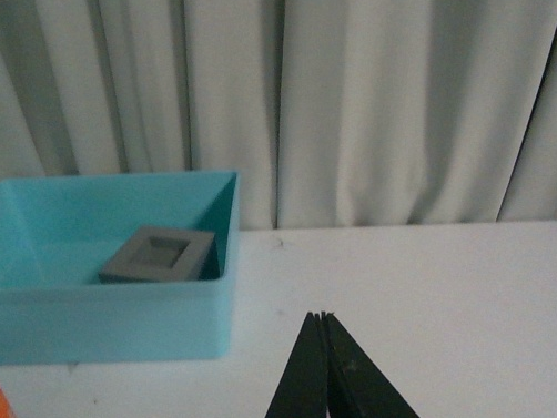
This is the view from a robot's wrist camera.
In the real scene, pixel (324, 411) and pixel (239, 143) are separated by 51.6 cm, point to point.
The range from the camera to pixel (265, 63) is 52.3 cm.
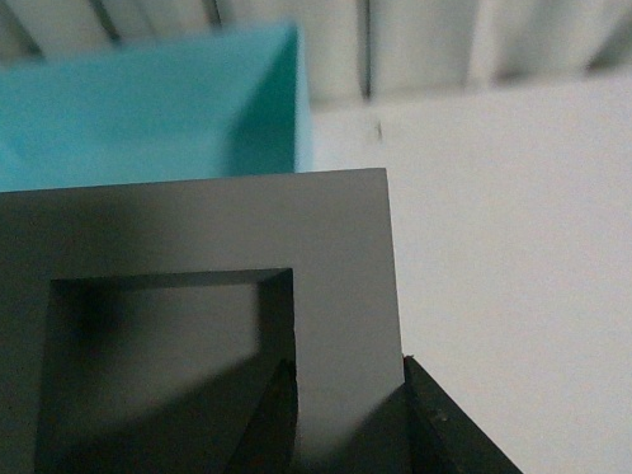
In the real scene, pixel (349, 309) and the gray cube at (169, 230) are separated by 3.7 cm, point to point.
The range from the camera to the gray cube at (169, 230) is 9.5 cm.
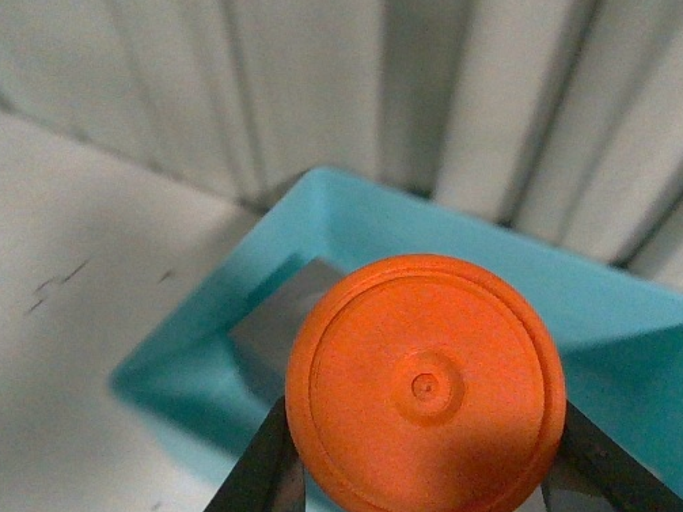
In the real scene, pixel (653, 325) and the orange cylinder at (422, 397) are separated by 34.9 cm, point to point.
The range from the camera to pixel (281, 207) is 39.1 cm.
